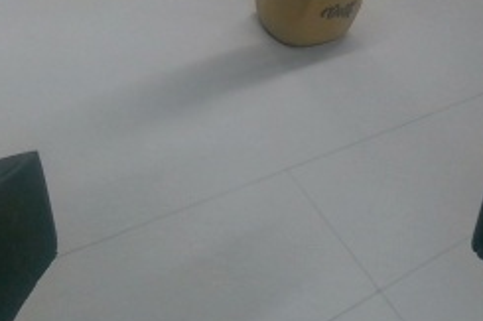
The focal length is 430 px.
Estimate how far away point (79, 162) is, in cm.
25.1
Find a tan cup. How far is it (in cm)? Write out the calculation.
Position in the image: (310, 4)
Endpoints: (257, 8), (359, 8)
Span in the image = 359 - 257 = 102 px
True span ≈ 8.1 cm
Distance = focal length · true span / span in the image = 430 · 8.1 / 102 = 34.1 cm
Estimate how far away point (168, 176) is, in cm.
25.6
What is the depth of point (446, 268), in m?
0.250
